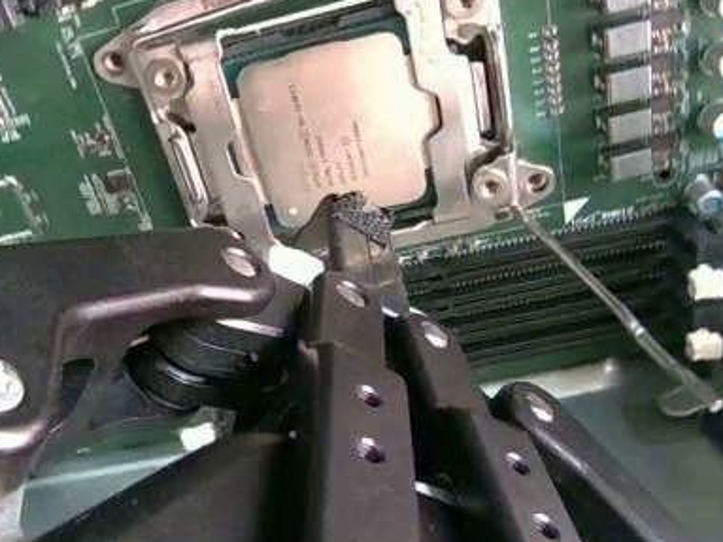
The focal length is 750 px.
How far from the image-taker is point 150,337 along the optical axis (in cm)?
10.6

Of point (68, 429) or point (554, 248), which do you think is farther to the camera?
point (554, 248)

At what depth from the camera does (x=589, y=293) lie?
0.214 m

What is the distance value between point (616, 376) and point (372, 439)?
0.536ft

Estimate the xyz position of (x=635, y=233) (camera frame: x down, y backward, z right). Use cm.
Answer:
(-1.0, -20.2, 7.1)

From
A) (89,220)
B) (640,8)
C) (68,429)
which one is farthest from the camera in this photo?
(89,220)

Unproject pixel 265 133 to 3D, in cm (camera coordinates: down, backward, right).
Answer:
(-3.3, -17.7, -2.3)

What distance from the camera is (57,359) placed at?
0.075 m

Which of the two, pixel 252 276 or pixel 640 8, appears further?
pixel 640 8

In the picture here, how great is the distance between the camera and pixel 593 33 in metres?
0.178

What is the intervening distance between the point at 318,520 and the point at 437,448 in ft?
0.120

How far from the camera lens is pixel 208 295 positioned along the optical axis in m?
0.102

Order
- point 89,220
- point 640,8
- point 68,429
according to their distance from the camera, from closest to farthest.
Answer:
point 68,429 → point 640,8 → point 89,220

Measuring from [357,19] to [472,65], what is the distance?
28 millimetres

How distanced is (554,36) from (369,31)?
0.043 meters

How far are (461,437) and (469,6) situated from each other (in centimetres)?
10.7

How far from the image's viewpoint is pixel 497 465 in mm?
93

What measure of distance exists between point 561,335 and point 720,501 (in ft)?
0.191

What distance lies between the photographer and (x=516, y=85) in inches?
7.20

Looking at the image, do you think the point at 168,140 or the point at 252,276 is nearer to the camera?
the point at 252,276

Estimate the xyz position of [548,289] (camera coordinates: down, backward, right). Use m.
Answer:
(0.005, -0.211, 0.051)

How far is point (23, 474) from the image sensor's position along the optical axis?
0.223 feet

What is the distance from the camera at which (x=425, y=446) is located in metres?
0.105
